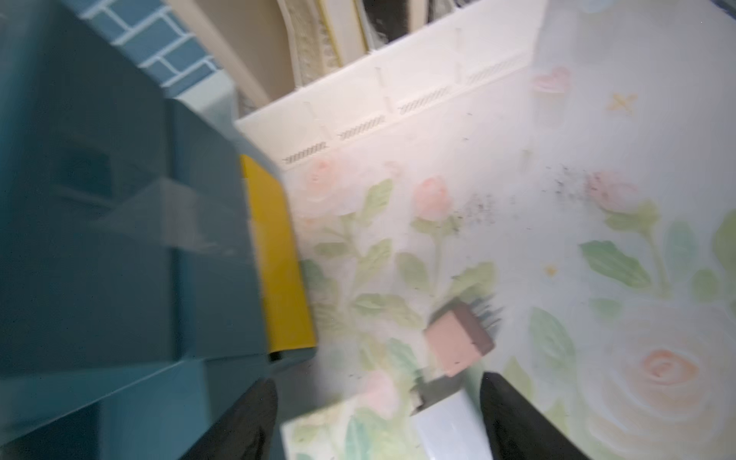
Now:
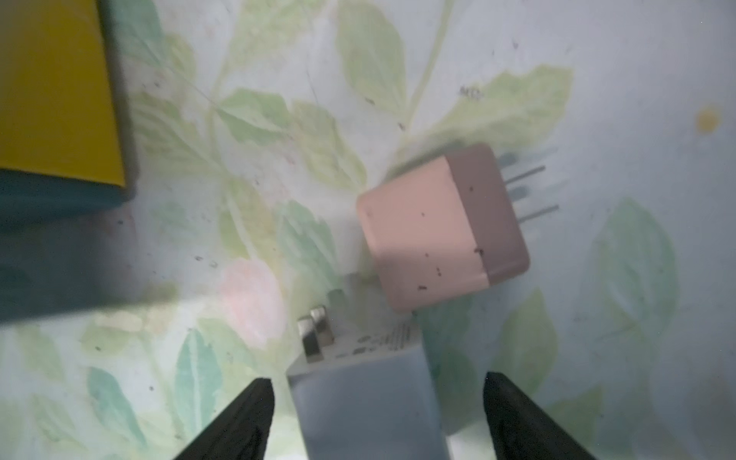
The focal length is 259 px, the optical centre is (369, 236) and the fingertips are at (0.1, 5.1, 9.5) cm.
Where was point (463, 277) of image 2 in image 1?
[471, 355]
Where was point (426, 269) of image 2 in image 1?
[456, 354]
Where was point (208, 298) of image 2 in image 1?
[358, 396]
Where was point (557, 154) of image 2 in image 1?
[497, 295]
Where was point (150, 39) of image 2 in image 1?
[320, 281]
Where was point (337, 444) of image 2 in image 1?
[440, 446]
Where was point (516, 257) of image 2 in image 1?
[488, 343]
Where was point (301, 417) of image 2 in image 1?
[422, 435]
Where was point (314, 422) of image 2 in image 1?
[427, 438]
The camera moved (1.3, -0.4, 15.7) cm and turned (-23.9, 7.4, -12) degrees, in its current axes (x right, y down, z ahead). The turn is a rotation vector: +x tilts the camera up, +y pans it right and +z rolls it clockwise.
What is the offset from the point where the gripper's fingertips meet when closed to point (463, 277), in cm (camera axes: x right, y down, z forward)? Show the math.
Same point in image 1: (471, 355)
Lens distortion: small, but non-square pixels can throw off triangulation
Depth ≈ 7.9 cm
Right of the camera = (x − centre x) × depth / focal length = (463 − 369) × 7.9 / 259 = 2.9 cm
Down from the camera = (y − centre y) × depth / focal length = (277 − 236) × 7.9 / 259 = 1.3 cm
From the fingertips = (right, down, depth) − fingertips = (2.9, 1.3, 7.9) − (0.1, 5.1, 9.5) = (2.8, -3.8, -1.6) cm
Would the fingertips close on that exact spot? no
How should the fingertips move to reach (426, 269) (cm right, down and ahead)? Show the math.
Same point in image 1: (456, 354)
Lens distortion: small, but non-square pixels can throw off triangulation
Depth ≈ 8.1 cm
Right of the camera = (x − centre x) × depth / focal length = (426 − 369) × 8.1 / 259 = 1.8 cm
Down from the camera = (y − centre y) × depth / focal length = (269 − 236) × 8.1 / 259 = 1.0 cm
From the fingertips = (right, down, depth) − fingertips = (1.8, 1.0, 8.1) − (0.1, 5.1, 9.5) = (1.7, -4.1, -1.4) cm
Would the fingertips close on that exact spot? no
